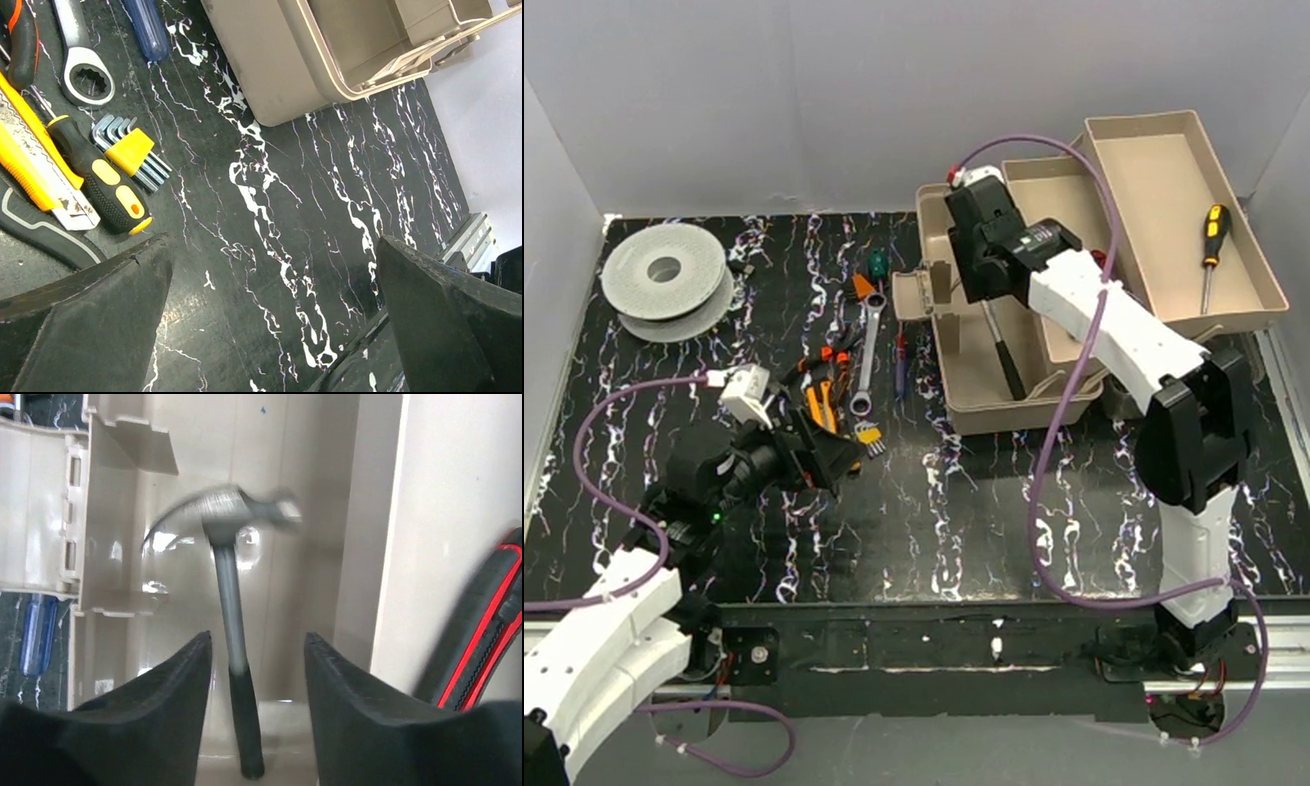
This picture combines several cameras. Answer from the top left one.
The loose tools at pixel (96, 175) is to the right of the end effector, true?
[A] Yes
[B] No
B

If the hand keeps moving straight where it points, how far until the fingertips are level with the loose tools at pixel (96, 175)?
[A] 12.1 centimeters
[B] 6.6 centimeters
B

